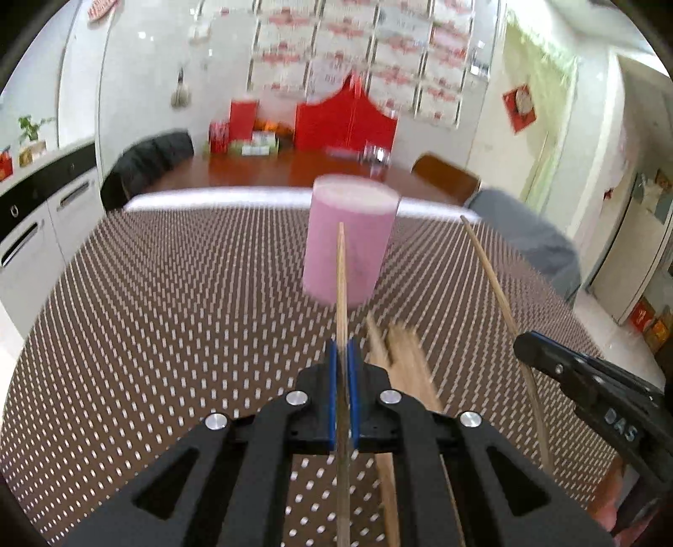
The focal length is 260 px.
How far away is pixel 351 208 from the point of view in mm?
208

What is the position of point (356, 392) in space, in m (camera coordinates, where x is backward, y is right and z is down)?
(-0.081, 0.006, 0.037)

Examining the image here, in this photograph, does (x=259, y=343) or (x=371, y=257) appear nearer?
(x=259, y=343)

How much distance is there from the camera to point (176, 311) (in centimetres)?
21.8

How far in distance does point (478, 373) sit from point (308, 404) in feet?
0.685

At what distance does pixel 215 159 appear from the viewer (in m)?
0.692

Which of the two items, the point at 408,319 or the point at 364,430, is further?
the point at 408,319

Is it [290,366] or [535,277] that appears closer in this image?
[290,366]

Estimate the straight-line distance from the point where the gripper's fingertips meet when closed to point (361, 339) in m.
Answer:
0.108

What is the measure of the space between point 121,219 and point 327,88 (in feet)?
3.435

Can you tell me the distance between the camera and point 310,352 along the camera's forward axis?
21.5 centimetres

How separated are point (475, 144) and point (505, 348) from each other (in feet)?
4.899

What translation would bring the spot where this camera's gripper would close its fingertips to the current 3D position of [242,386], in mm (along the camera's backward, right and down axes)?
(-46, -73, 44)

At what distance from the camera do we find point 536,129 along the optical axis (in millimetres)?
1328

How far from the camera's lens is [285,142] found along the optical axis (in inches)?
38.10

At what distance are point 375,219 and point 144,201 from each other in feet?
1.556

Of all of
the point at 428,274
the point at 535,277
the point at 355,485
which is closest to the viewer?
the point at 355,485

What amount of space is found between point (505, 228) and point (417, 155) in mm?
834

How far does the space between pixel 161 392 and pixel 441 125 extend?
1.539 meters

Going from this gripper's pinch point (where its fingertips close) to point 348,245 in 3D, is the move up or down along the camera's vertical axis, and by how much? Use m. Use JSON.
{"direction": "up", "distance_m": 0.068}

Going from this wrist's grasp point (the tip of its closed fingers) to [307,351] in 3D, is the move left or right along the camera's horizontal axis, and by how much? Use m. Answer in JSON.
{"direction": "left", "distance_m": 0.026}

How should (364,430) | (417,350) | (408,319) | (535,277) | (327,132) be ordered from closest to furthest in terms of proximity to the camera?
1. (364,430)
2. (417,350)
3. (408,319)
4. (535,277)
5. (327,132)

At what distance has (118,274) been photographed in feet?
0.769

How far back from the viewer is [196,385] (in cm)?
16.6

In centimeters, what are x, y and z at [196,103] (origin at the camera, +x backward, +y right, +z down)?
(-83.7, -64.8, -81.0)

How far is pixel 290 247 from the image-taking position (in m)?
0.339

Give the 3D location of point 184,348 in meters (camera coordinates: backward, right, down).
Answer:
(-0.189, -0.132, 0.057)
